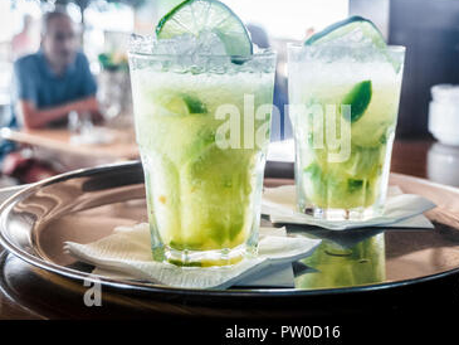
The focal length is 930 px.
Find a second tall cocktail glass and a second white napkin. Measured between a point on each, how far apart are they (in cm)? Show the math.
Second tall cocktail glass: at (343, 125), depth: about 68.2 cm
Second white napkin: at (390, 217), depth: about 67.0 cm
Difference in the image plane: about 7.4 cm
Depth difference = 68.2 - 67.0 = 1.2 cm
Total distance = sqrt(difference in the image plane^2 + depth difference^2) = sqrt(7.4^2 + 1.2^2) = 7.5 cm
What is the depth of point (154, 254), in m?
0.581
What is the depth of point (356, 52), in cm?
66.7
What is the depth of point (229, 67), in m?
0.567
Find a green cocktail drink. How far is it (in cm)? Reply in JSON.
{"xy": [203, 145], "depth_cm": 57.6}
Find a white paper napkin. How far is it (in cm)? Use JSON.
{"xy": [146, 268], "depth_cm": 54.1}
